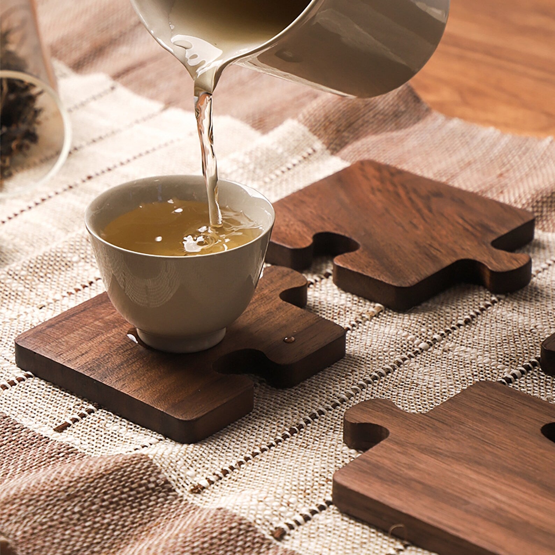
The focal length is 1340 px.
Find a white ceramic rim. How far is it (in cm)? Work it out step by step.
Pixel: (180, 175)
Edge pixels: (85, 218), (274, 215)
Size in pixels = √((274 - 85)² + (218 - 215)²) = 189 px
Physical size ≈ 7.0 cm
Distance from the camera = focal length × physical size / size in pixels = 1340 × 7.0 / 189 = 49.6 cm
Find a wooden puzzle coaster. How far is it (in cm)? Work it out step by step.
Pixel: (184, 378)
Edge pixels: (24, 369), (344, 345)
Size in pixels = √((344 - 24)² + (369 - 345)²) = 321 px
Physical size ≈ 11.6 cm
Distance from the camera = focal length × physical size / size in pixels = 1340 × 11.6 / 321 = 48.4 cm
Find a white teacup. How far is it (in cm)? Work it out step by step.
Pixel: (180, 280)
Edge pixels: (111, 188), (228, 325)
Size in pixels = √((228 - 111)² + (325 - 188)²) = 180 px
Physical size ≈ 6.3 cm
Distance from the camera = focal length × physical size / size in pixels = 1340 × 6.3 / 180 = 46.9 cm
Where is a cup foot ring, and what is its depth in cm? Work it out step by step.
Pixel: (181, 342)
Edge pixels: (142, 342), (222, 338)
Size in pixels = √((222 - 142)² + (342 - 338)²) = 80 px
Physical size ≈ 2.9 cm
Distance from the camera = focal length × physical size / size in pixels = 1340 × 2.9 / 80 = 48.6 cm
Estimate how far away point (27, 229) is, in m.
0.604
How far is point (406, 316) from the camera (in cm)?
53.3
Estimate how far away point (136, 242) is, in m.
0.480
